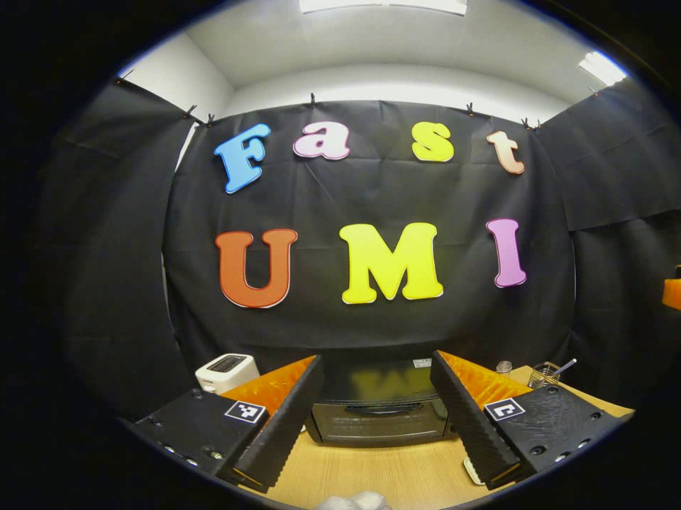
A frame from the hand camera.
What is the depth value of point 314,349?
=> 0.656 meters.
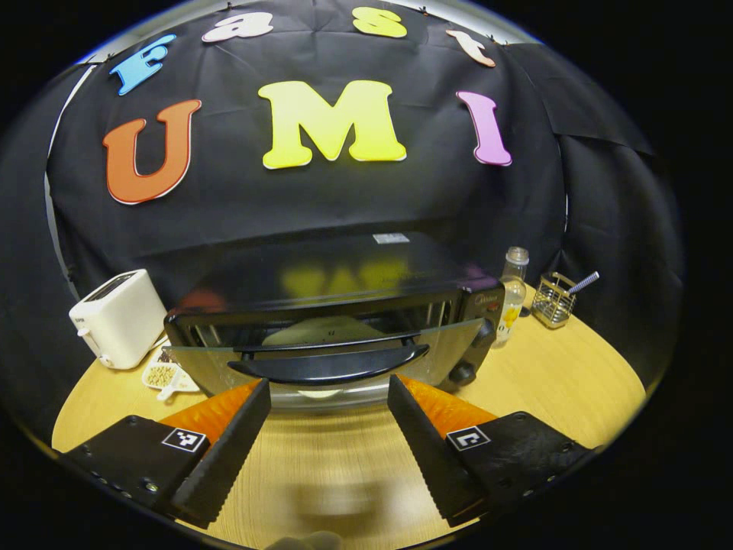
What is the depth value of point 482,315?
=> 0.212 meters.
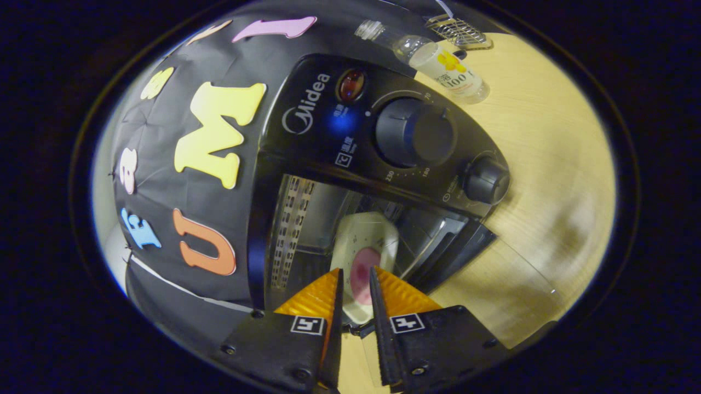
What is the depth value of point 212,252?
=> 0.468 meters.
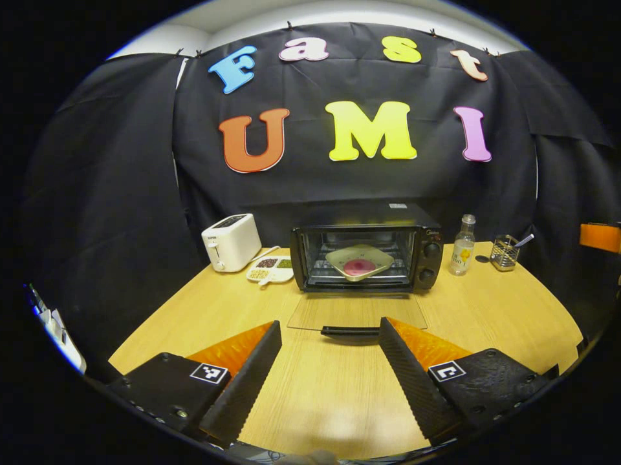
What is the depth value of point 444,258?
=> 0.548 meters.
